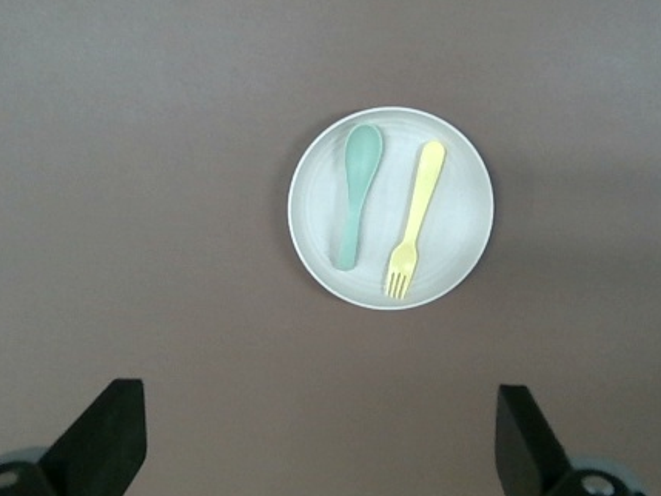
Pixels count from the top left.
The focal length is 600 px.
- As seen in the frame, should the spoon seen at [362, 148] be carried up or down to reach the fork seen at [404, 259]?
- Down
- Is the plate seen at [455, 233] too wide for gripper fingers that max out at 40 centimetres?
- No
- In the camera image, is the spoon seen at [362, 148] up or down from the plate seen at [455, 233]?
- Up
